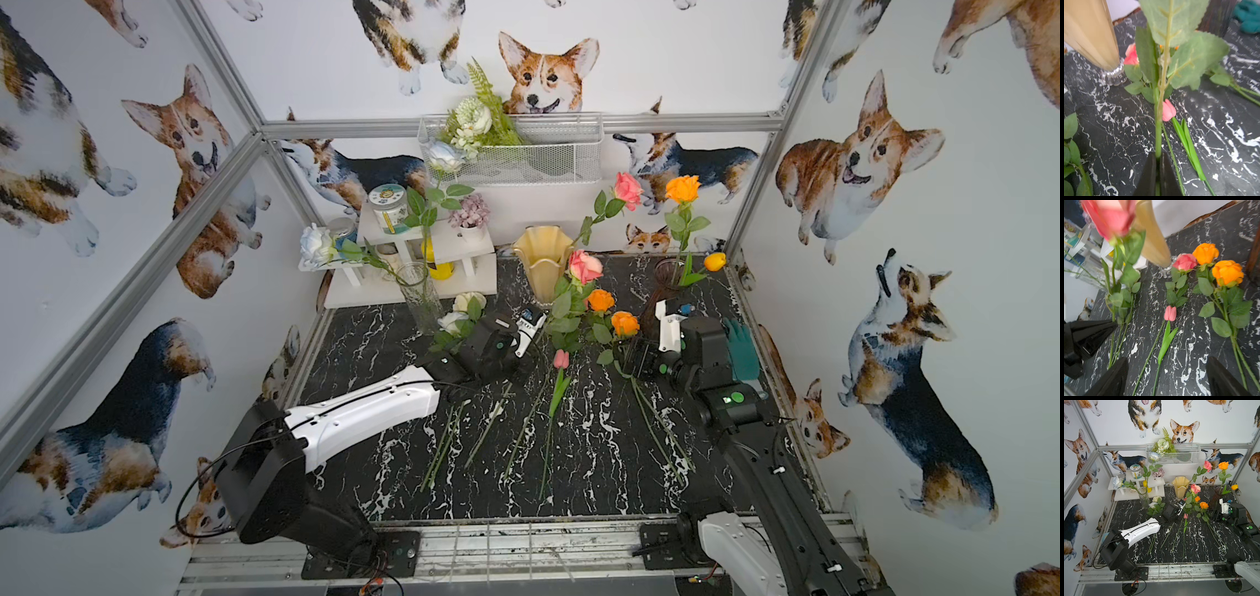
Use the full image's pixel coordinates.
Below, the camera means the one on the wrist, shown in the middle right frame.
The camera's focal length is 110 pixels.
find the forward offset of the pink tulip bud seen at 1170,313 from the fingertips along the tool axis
That'd be 22.0cm.
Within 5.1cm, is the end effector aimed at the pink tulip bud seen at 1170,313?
no
